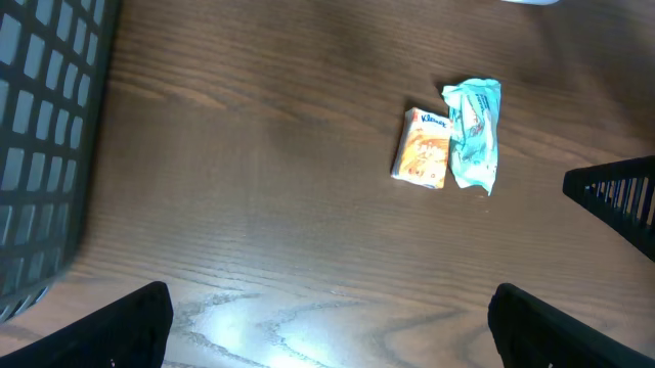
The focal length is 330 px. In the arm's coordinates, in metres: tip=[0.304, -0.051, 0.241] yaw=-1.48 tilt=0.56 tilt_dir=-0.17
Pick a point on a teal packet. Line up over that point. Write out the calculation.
Teal packet: pixel (472, 97)
Spot straight below the gripper: (289, 237)
Error right in the picture ~ 0.180 m
Error up in the picture ~ 0.144 m
Picture right, in the arm's axes = (cos(yaw), sin(yaw)) = (cos(-1.48), sin(-1.48)) = (0.091, -0.996)
Picture up, in the arm's axes = (-sin(yaw), cos(yaw)) = (0.996, 0.091)
Move = error right * picture right + error up * picture up = 0.180 * (0.091, -0.996) + 0.144 * (0.996, 0.091) = (0.160, -0.166) m
New position = tip + move = (0.304, -0.051) + (0.160, -0.166) = (0.464, -0.217) m
Distance to move = sqrt(0.160**2 + (-0.166)**2) = 0.231 m
Lined up already (within 0.02 m)? 0.231 >= 0.02, so no
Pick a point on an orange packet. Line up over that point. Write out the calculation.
Orange packet: pixel (422, 157)
Spot straight below the gripper: (289, 237)
Error right in the picture ~ 0.128 m
Error up in the picture ~ 0.081 m
Picture right, in the arm's axes = (cos(yaw), sin(yaw)) = (cos(-1.48), sin(-1.48)) = (0.091, -0.996)
Picture up, in the arm's axes = (-sin(yaw), cos(yaw)) = (0.996, 0.091)
Move = error right * picture right + error up * picture up = 0.128 * (0.091, -0.996) + 0.081 * (0.996, 0.091) = (0.092, -0.120) m
New position = tip + move = (0.304, -0.051) + (0.092, -0.120) = (0.396, -0.171) m
Distance to move = sqrt(0.092**2 + (-0.120)**2) = 0.151 m
Lined up already (within 0.02 m)? 0.151 >= 0.02, so no
